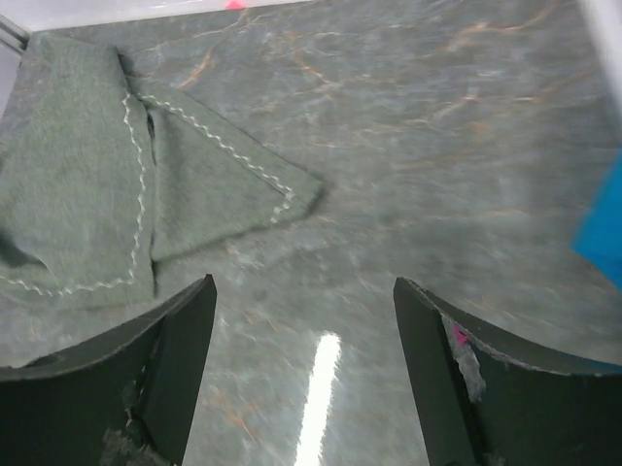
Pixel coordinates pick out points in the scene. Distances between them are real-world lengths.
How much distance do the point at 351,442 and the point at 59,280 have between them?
356mm

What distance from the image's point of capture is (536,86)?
288 millimetres

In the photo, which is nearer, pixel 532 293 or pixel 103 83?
pixel 532 293

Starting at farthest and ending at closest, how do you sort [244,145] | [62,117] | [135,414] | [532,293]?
[62,117]
[244,145]
[532,293]
[135,414]

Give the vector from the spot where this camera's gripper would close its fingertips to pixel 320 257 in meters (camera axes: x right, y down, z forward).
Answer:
(0.011, -0.001, 0.169)

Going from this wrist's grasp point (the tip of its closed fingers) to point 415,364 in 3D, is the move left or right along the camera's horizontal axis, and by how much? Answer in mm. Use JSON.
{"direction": "right", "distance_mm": 36}

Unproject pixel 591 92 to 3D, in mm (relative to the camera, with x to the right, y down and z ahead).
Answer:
(205, -103, 274)

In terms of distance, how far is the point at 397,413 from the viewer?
0.27m

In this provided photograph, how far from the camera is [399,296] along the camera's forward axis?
0.14 meters

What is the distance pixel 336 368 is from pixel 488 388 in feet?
0.76

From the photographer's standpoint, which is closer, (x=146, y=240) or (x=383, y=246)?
(x=383, y=246)

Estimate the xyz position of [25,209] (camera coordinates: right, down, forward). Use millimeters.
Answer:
(-354, -31, 470)

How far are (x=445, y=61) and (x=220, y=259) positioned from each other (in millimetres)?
263

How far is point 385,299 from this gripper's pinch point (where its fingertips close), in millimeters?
158

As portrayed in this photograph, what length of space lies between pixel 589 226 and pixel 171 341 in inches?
7.34

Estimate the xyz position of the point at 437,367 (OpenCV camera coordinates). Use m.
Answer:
(0.034, 0.036, 0.101)

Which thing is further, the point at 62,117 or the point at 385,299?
the point at 62,117

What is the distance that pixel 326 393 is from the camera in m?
0.29

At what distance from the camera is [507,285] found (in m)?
0.26

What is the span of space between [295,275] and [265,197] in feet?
0.25

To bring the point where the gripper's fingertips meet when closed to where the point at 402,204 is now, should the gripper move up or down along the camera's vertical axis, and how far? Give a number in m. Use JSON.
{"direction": "up", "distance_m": 0.044}

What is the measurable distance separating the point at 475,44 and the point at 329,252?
21.2cm

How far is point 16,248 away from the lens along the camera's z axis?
0.46m

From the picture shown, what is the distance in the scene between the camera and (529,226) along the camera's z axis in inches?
10.56

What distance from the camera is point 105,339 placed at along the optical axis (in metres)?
0.09

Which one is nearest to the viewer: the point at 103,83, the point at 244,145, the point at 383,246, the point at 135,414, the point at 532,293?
the point at 135,414

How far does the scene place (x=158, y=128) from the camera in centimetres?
41.5
